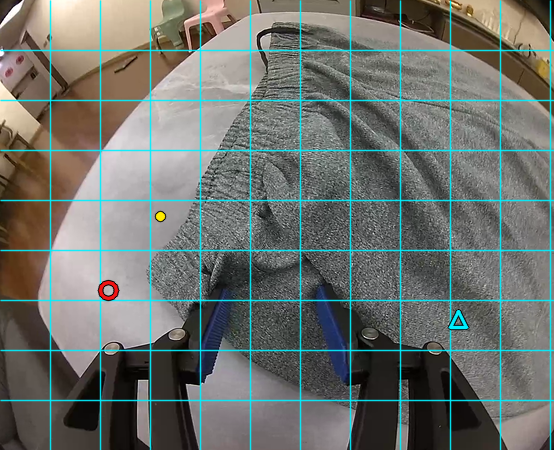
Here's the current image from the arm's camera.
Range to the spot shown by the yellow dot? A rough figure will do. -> Approx. 15 cm
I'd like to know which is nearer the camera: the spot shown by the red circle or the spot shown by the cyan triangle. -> The spot shown by the cyan triangle
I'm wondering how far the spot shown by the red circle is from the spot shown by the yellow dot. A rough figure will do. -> Approx. 7 cm
